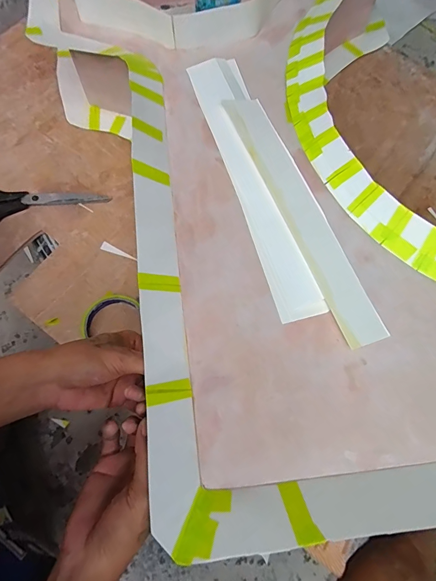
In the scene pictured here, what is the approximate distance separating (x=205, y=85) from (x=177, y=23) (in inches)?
3.55

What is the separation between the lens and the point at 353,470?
1.053 ft

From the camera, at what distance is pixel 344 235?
0.407m

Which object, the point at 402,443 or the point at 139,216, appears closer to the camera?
the point at 402,443

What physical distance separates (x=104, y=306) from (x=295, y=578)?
22.15 inches

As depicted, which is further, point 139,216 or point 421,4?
point 421,4

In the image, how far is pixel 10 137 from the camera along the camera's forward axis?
0.600m

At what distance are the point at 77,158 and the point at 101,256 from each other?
0.611 feet

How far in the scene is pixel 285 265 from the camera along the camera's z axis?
388mm

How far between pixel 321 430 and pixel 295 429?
25 millimetres

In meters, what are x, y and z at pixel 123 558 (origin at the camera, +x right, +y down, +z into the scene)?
(-0.077, 0.219, 0.290)

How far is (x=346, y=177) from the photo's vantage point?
0.417m

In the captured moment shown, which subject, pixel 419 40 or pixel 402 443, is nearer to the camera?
pixel 402 443

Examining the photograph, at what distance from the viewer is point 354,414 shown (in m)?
0.338

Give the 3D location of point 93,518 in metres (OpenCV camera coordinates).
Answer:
(-0.108, 0.197, 0.307)

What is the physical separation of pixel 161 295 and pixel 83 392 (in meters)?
0.119

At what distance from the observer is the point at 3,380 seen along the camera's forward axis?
310 mm

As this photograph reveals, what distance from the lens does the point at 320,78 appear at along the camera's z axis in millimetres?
468

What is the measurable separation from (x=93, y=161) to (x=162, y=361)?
408 mm

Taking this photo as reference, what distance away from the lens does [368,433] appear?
33.4 cm

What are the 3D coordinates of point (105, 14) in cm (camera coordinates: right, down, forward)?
(-15.6, -38.4, 49.6)

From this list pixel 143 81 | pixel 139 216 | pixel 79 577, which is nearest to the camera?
pixel 79 577

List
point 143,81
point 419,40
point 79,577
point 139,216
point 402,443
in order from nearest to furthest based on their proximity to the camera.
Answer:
point 79,577
point 402,443
point 139,216
point 143,81
point 419,40
